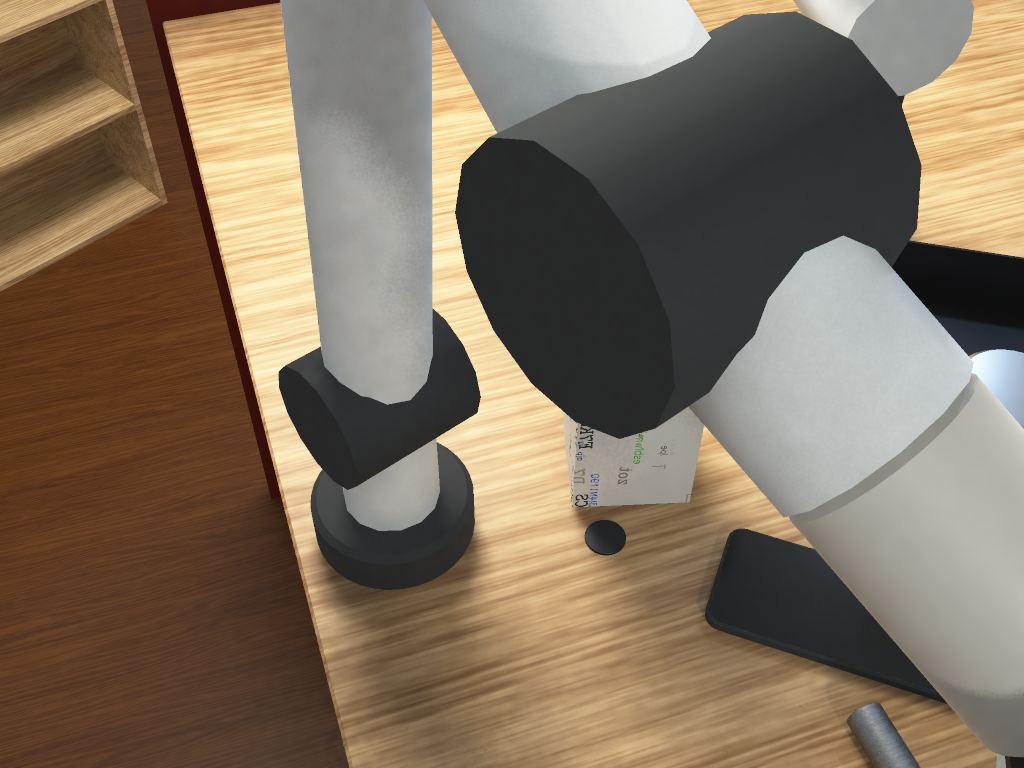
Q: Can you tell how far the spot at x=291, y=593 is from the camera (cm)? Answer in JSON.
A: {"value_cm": 160.3}
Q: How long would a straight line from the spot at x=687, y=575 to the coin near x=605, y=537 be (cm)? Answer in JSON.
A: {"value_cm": 5.6}
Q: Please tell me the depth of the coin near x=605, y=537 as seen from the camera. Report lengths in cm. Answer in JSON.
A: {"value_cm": 72.4}
